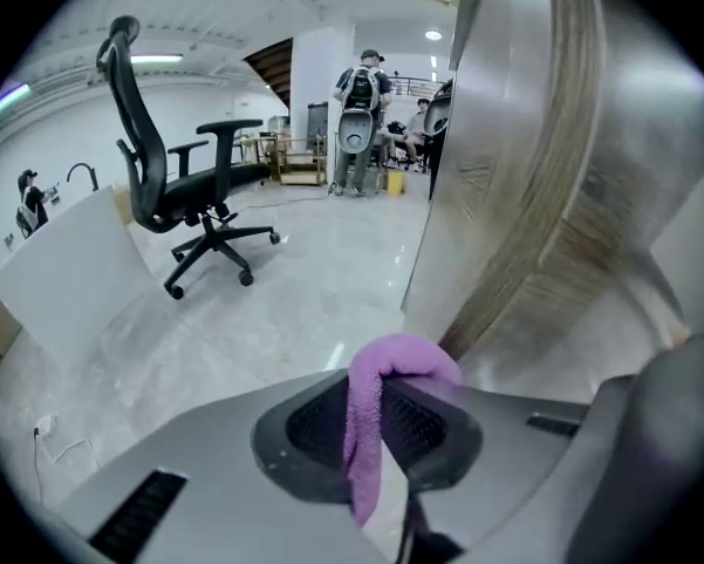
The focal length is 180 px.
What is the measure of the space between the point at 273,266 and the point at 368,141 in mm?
1744

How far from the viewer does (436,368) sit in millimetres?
87

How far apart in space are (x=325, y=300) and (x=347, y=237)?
0.547 m

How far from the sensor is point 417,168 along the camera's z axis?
2601 millimetres

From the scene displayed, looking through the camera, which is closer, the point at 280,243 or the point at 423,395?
the point at 423,395

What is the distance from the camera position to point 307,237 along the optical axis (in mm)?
1069

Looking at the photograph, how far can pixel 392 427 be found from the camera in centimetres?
8.0

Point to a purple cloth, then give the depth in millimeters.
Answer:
(368, 436), 86 millimeters

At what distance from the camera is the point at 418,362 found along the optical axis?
88 mm

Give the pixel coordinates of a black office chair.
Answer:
(171, 184)

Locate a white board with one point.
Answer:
(65, 278)

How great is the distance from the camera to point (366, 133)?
1.580 m

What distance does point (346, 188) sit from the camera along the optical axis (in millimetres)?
2113

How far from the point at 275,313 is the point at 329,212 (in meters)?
1.090

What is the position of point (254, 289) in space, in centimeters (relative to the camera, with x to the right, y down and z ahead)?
(-41.3, 2.9, 70.1)

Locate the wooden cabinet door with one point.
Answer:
(528, 208)

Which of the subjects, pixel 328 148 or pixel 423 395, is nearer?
pixel 423 395

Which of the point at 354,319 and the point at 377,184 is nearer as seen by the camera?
the point at 354,319

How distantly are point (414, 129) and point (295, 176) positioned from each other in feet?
7.029

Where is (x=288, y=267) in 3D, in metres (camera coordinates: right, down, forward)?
(-0.302, -0.068, 0.819)

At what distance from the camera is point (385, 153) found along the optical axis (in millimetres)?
2126
